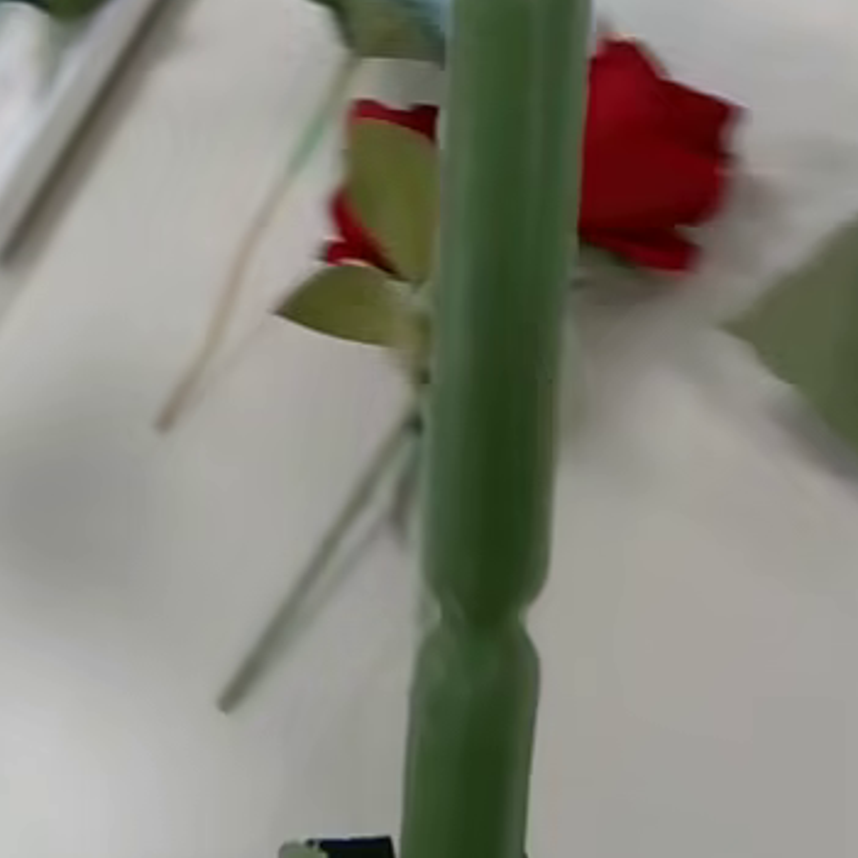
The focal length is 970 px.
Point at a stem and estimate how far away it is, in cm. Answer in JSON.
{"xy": [267, 646], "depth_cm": 41.5}
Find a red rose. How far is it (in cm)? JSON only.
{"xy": [651, 157], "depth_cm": 31.2}
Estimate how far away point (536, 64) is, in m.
0.067
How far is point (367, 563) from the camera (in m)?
0.397
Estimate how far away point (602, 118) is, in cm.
31.3
